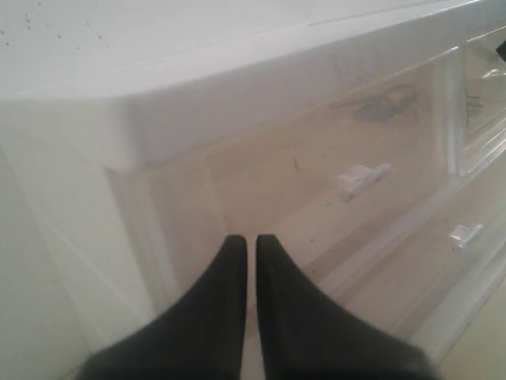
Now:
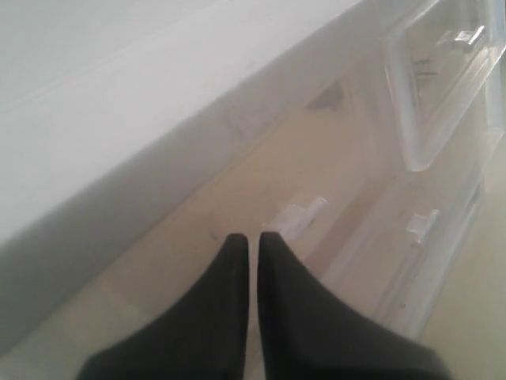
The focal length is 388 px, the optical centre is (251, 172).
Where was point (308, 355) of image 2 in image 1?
on the gripper
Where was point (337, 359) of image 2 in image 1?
on the gripper
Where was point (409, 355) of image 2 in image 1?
on the gripper
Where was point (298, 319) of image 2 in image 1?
on the gripper
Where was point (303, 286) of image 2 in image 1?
on the gripper
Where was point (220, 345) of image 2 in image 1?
on the gripper
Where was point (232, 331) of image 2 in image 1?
on the gripper
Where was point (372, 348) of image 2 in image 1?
on the gripper
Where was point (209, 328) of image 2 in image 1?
on the gripper
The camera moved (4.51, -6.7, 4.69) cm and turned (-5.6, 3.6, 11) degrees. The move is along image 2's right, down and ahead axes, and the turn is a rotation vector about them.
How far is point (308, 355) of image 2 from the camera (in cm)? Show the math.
Same point in image 1: it moves with the camera, so can't triangulate
Depth by eye ≈ 5.5 cm
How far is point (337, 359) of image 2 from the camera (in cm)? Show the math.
Same point in image 1: it moves with the camera, so can't triangulate
Depth by eye ≈ 5.3 cm
